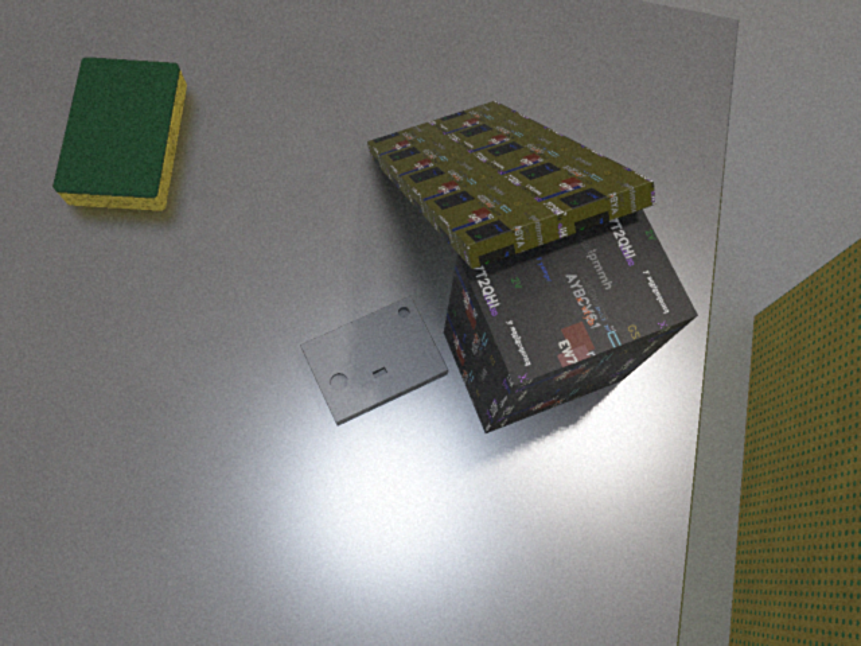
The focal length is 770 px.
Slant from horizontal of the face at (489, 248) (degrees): 47°
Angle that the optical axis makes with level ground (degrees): 72°
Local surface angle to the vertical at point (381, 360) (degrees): 89°
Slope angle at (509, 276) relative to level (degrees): 0°
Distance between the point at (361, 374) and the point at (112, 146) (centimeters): 24 centimeters
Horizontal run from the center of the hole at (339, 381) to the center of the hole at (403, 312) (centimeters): 7 centimeters
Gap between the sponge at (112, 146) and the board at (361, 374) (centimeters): 15 centimeters
